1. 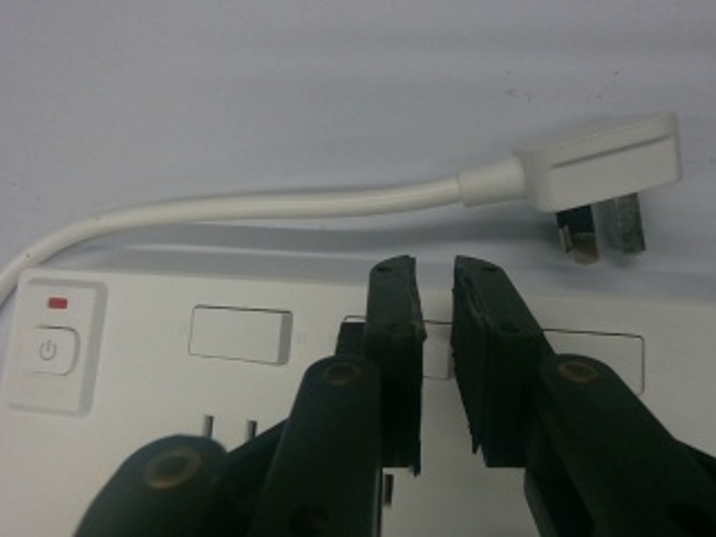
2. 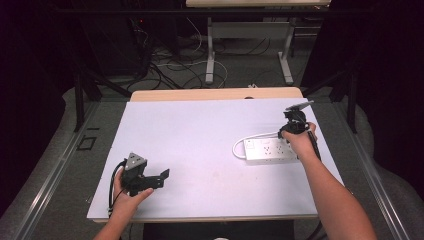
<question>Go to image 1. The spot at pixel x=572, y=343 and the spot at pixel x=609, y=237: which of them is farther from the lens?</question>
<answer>The spot at pixel x=609, y=237</answer>
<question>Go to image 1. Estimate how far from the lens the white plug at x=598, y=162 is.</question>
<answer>4.2 inches</answer>
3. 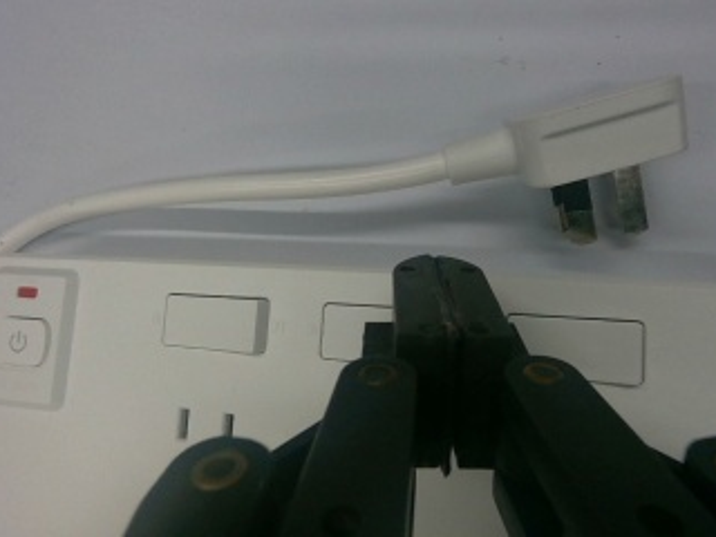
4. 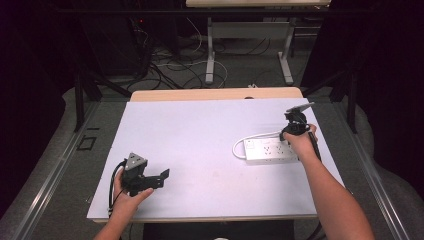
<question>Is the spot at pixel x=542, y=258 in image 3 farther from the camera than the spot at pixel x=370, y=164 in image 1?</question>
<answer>No</answer>
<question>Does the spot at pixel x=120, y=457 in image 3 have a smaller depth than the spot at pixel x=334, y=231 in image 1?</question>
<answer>Yes</answer>
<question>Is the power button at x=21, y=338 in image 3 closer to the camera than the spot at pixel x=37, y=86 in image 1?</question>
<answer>Yes</answer>
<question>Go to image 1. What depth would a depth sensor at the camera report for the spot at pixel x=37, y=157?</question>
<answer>7.6 inches</answer>
